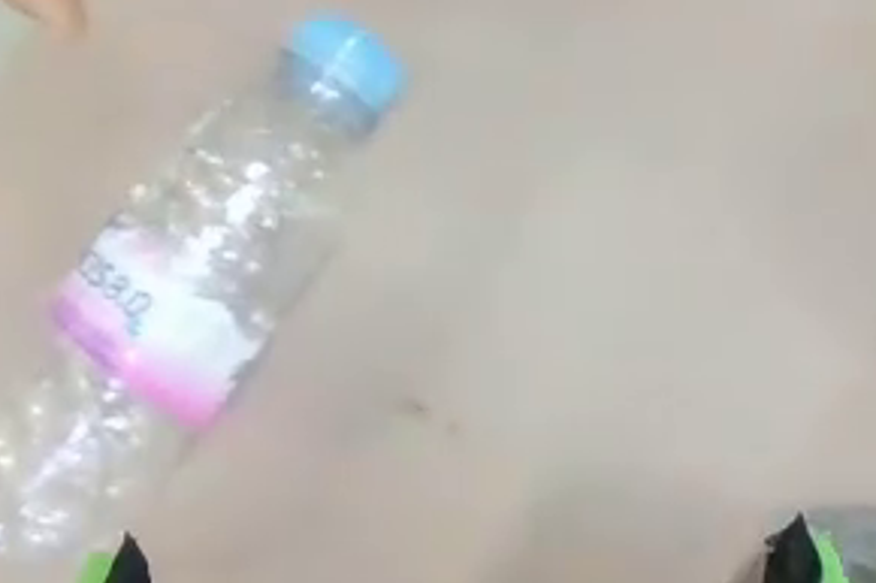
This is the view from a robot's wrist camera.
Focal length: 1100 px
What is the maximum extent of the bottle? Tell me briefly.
170 millimetres or so.
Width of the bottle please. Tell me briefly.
Looks like 54 millimetres.
